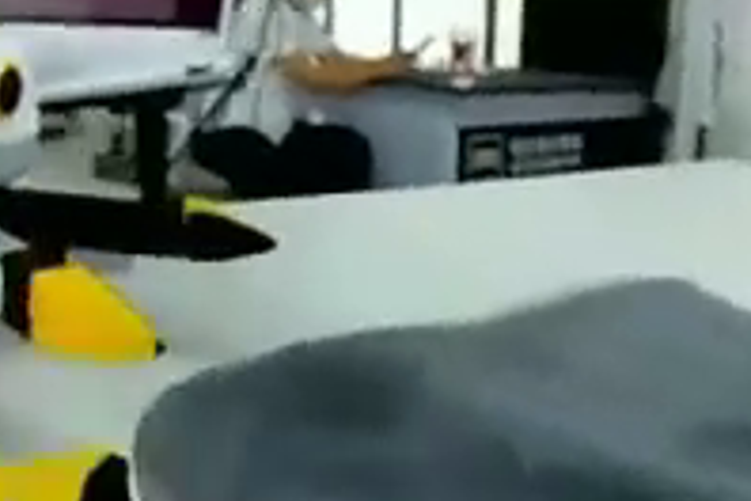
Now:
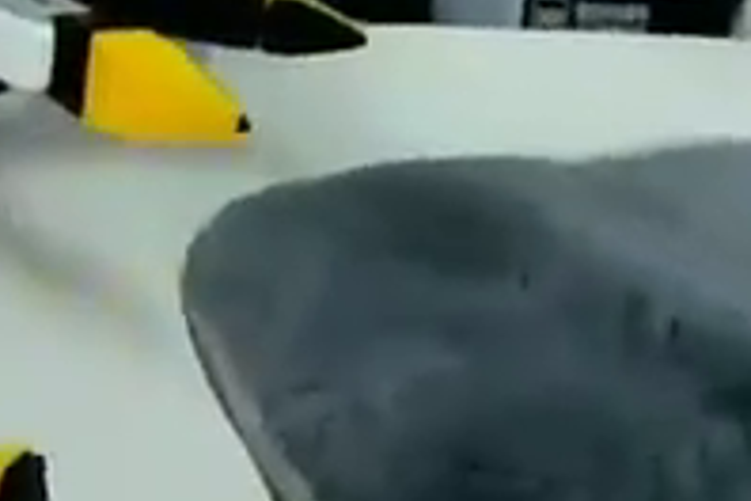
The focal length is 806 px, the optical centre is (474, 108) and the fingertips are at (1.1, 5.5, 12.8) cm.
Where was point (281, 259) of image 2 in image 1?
[210, 435]
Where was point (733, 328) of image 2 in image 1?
[592, 462]
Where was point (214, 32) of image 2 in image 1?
[142, 245]
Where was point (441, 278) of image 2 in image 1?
[343, 443]
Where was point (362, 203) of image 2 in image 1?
[278, 380]
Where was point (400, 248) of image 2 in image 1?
[310, 416]
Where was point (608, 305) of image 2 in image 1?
[483, 453]
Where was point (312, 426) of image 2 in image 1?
out of view
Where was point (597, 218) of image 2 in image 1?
[481, 376]
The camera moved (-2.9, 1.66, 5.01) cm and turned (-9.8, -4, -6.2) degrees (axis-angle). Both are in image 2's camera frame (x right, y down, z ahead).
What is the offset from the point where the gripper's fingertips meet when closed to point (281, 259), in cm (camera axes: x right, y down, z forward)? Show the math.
Match in image 1: (210, 435)
Lens distortion: too large to triangulate
Depth ≈ 24.4 cm
Right of the camera ≈ -6.1 cm
Down from the camera ≈ 4.7 cm
Offset = (right, down, depth) - fingertips = (-6.1, 4.7, 24.4) - (1.1, 5.5, 12.8) = (-7.2, -0.8, 11.6) cm
Between the fingers? no
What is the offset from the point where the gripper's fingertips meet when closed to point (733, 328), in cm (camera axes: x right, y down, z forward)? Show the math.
Match in image 1: (592, 462)
Lens distortion: too large to triangulate
Depth ≈ 22.9 cm
Right of the camera ≈ 7.9 cm
Down from the camera ≈ 6.7 cm
Offset = (right, down, depth) - fingertips = (7.9, 6.7, 22.9) - (1.1, 5.5, 12.8) = (6.8, 1.2, 10.1) cm
Between the fingers? no
